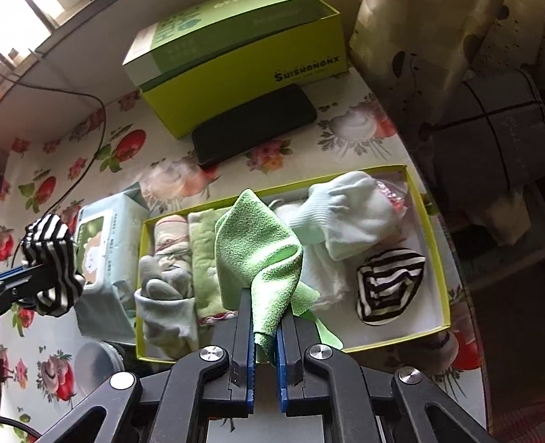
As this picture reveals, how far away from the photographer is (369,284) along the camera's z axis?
0.216 meters

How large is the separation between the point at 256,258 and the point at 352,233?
11.8 centimetres

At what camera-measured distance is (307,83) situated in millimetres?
373

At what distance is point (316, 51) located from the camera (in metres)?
0.330

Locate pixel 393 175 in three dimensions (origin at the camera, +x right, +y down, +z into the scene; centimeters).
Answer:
(11.4, -4.3, 25.3)

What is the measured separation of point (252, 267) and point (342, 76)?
0.356 m

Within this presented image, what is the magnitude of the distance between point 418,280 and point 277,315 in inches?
6.78

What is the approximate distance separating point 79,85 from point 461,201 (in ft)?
2.554

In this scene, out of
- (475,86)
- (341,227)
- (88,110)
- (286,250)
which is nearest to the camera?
(286,250)

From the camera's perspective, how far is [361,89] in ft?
1.134

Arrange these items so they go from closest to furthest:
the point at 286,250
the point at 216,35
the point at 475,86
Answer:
the point at 286,250 < the point at 216,35 < the point at 475,86

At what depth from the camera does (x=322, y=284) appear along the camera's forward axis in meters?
0.231

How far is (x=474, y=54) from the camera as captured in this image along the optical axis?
26.1cm

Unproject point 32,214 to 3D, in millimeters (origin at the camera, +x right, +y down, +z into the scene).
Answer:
(-505, -16, 452)

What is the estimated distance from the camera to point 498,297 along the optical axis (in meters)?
0.501

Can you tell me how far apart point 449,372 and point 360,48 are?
413 mm

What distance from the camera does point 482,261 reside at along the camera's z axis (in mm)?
488

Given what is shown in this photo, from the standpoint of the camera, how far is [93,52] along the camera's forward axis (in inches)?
15.08

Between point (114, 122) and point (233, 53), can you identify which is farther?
point (114, 122)

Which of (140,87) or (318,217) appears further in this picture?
(140,87)

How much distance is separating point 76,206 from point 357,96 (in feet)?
1.543

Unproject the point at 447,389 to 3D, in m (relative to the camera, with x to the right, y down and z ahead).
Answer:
(0.155, 0.146, 0.187)
